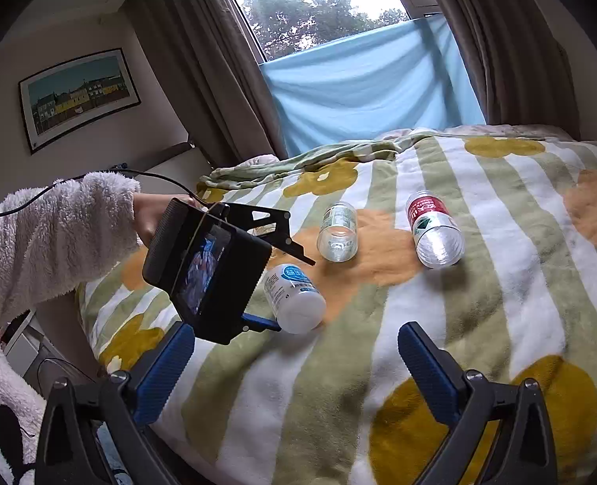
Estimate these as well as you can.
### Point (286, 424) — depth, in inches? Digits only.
7.0

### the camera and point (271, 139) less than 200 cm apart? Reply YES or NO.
YES

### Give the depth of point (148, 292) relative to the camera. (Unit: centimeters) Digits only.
51.7

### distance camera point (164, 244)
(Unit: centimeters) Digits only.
19.0

